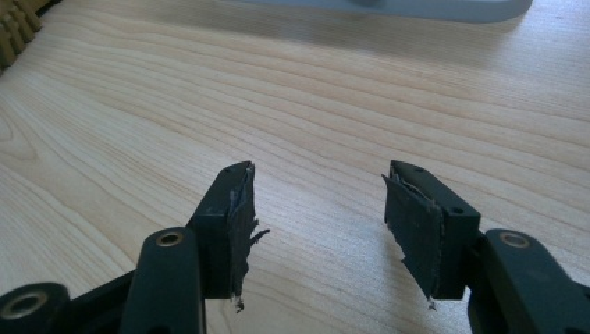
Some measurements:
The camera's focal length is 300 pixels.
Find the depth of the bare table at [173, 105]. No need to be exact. about 19 centimetres
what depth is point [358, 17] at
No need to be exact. about 20 centimetres
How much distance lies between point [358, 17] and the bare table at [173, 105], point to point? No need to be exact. about 13 centimetres
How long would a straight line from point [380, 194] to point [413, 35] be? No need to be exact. about 11 centimetres
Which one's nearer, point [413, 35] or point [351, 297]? point [351, 297]
